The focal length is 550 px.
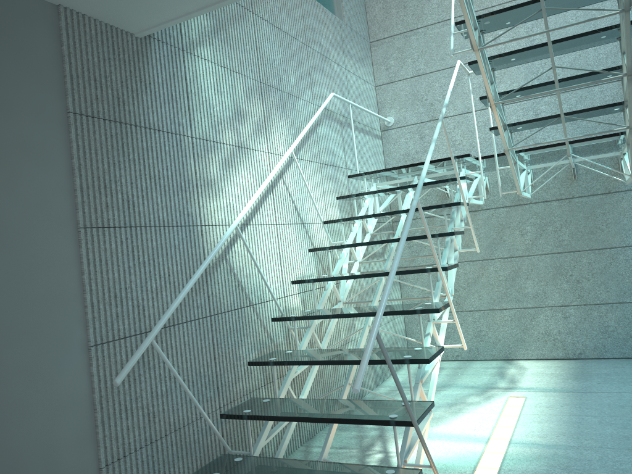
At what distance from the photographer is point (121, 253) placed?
6.64ft

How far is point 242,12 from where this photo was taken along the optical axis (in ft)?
9.88

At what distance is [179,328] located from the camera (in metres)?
2.24

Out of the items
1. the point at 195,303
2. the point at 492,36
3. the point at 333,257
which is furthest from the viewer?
the point at 492,36

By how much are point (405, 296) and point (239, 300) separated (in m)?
2.40

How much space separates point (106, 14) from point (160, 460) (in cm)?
168

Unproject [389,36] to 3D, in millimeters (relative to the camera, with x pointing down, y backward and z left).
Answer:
(-1596, -4799, -642)

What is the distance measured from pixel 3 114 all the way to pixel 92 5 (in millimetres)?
541

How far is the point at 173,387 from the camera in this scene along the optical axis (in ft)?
7.09

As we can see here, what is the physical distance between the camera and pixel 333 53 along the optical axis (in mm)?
4094

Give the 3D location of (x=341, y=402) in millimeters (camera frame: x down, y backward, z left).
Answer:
(740, -2192, -103)

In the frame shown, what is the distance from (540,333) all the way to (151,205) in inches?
130

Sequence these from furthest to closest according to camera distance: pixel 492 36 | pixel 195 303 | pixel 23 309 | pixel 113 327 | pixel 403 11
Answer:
pixel 403 11 → pixel 492 36 → pixel 195 303 → pixel 113 327 → pixel 23 309

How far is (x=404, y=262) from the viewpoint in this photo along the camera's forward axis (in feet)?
15.5

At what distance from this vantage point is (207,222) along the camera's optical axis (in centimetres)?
249

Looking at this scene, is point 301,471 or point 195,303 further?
point 195,303

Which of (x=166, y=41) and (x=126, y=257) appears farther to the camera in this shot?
(x=166, y=41)

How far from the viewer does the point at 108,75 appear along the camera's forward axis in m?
2.07

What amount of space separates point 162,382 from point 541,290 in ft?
10.4

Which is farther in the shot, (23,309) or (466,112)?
(466,112)

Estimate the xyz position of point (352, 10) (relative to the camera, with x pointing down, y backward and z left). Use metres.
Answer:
(-1.73, -4.58, -0.30)

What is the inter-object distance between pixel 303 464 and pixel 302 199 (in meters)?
1.68

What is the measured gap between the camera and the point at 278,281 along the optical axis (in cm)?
297
